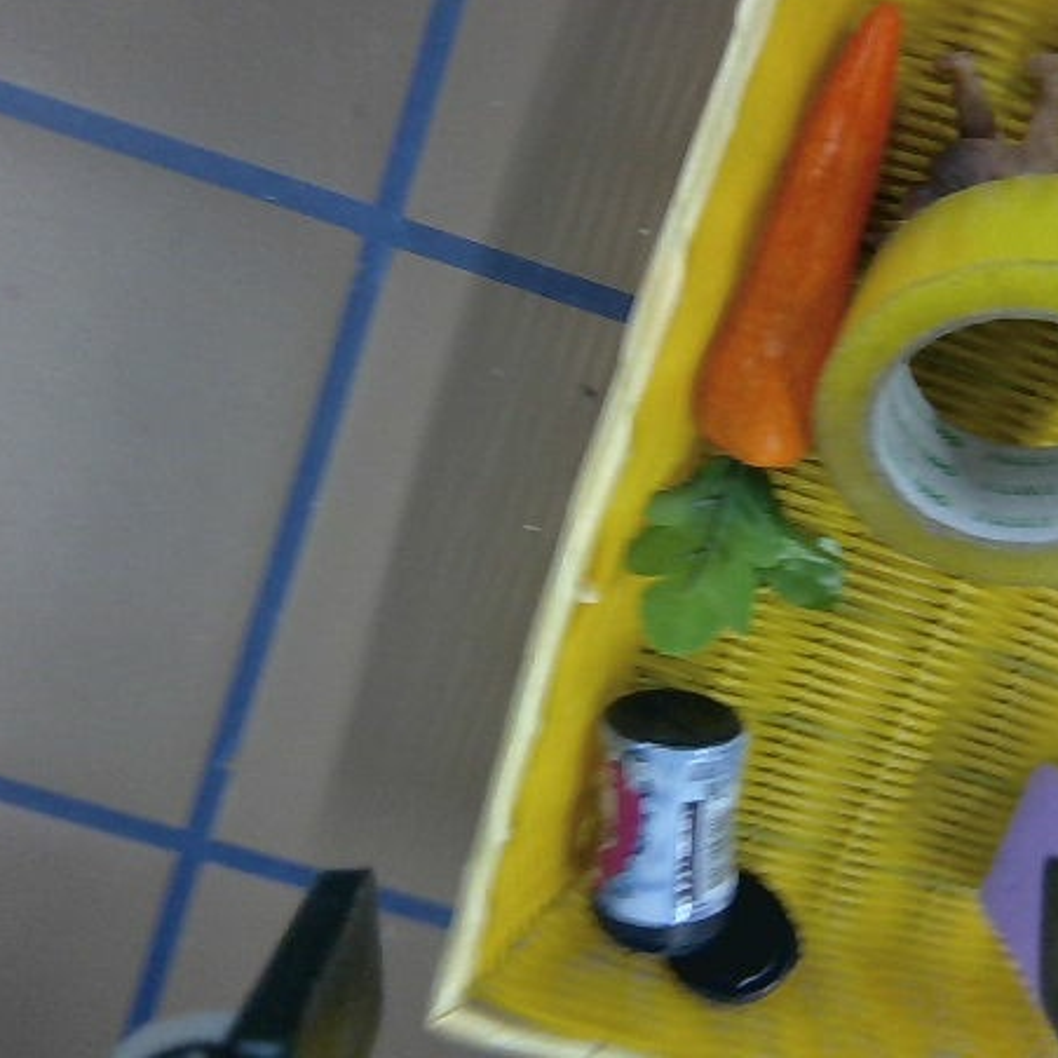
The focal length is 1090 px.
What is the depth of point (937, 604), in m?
0.391
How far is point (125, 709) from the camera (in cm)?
40.1
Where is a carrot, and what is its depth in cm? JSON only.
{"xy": [765, 360], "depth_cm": 33.3}
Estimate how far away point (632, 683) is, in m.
0.385
